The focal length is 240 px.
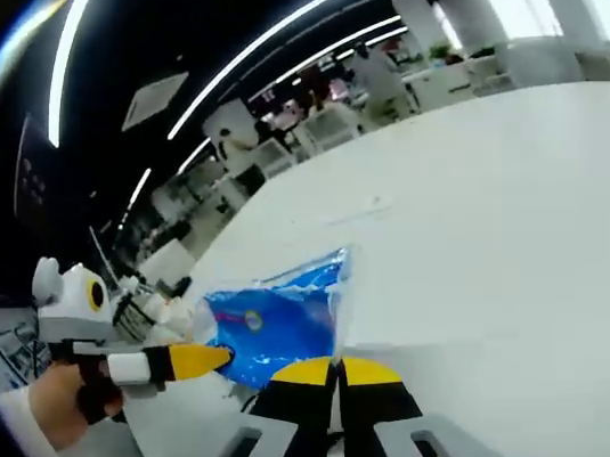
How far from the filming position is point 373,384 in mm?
71

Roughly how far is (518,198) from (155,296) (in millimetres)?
645

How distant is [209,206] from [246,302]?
5464 millimetres

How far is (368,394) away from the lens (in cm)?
6.5

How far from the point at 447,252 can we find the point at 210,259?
0.720 m

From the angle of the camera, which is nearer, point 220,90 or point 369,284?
point 369,284

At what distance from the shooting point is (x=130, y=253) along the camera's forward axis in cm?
445.0

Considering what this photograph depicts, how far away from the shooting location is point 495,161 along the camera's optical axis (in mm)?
308

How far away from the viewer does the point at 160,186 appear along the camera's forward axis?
15.443ft

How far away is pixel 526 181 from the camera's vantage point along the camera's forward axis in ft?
0.759

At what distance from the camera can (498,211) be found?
0.234 m

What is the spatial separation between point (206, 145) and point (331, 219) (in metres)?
5.290

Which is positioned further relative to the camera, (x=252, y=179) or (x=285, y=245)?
(x=252, y=179)

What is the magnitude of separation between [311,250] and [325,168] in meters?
0.463

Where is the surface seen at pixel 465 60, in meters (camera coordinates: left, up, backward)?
(-1.835, 2.091, -1.888)

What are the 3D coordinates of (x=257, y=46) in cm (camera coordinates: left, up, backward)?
(87.7, 299.8, -307.8)

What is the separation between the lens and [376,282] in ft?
0.912

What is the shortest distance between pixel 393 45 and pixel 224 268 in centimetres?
564.5

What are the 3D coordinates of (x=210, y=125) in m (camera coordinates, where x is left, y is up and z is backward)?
(2.168, 2.310, -4.795)

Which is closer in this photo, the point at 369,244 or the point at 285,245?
the point at 369,244

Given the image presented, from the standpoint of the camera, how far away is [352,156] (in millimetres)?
750

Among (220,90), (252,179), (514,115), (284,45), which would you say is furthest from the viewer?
(220,90)

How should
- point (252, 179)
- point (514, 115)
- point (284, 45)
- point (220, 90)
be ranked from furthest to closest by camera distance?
point (220, 90) → point (284, 45) → point (252, 179) → point (514, 115)
